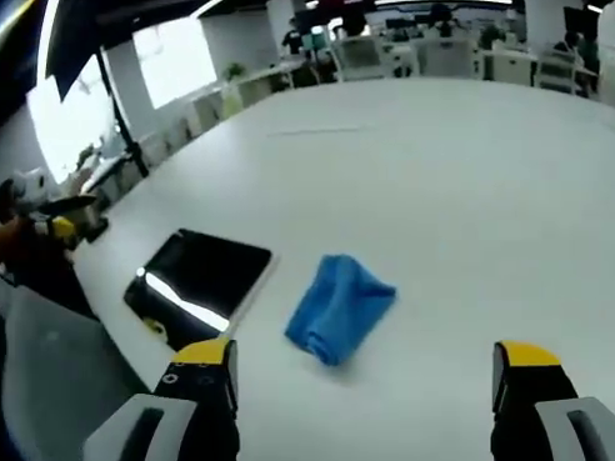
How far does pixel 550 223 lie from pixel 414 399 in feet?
0.84

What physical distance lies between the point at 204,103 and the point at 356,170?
4587mm

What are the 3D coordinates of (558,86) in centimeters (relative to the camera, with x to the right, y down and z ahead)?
(267.4, -162.4, 156.9)

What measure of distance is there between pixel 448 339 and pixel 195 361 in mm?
180

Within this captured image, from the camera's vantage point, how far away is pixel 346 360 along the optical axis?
7.47 inches

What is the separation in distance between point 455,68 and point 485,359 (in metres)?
2.25

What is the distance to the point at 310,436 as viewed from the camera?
5.90 inches

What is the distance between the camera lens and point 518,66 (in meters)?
1.68

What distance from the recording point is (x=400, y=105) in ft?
2.03

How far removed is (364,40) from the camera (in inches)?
66.77

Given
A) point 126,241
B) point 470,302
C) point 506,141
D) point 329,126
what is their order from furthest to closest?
point 329,126, point 126,241, point 506,141, point 470,302

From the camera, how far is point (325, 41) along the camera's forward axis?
11.236ft

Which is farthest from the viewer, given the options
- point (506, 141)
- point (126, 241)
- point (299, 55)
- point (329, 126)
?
point (299, 55)

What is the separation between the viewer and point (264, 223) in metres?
0.36

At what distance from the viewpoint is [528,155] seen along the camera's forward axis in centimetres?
31.6

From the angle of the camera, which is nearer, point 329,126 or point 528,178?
point 528,178

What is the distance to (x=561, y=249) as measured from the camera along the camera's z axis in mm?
183

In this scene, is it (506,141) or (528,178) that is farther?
(506,141)

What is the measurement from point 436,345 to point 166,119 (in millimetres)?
4671

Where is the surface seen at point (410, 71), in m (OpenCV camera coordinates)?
(0.866, -1.426, 1.916)

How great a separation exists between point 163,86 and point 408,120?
464.4cm

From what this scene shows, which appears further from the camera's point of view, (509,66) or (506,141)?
(509,66)

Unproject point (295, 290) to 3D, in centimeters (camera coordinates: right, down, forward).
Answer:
(-1.3, 5.9, 25.9)
